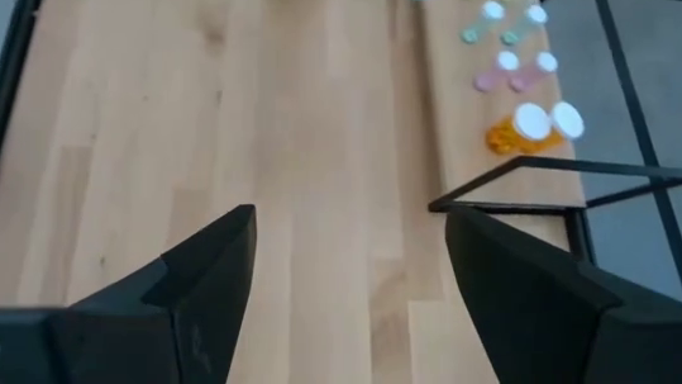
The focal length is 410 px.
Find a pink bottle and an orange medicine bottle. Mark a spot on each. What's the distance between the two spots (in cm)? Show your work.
Pink bottle: pixel (543, 66), depth ≈ 51.1 cm
Orange medicine bottle: pixel (518, 134), depth ≈ 50.5 cm
Offset across the image ≈ 9.4 cm
Depth offset = 51.1 - 50.5 = 0.6 cm
Total distance = √(offset across the image² + depth offset²) = √(9.4² + 0.6²) = 9.4 cm
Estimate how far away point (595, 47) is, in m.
1.824
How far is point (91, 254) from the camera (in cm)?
43.8
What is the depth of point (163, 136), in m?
0.497
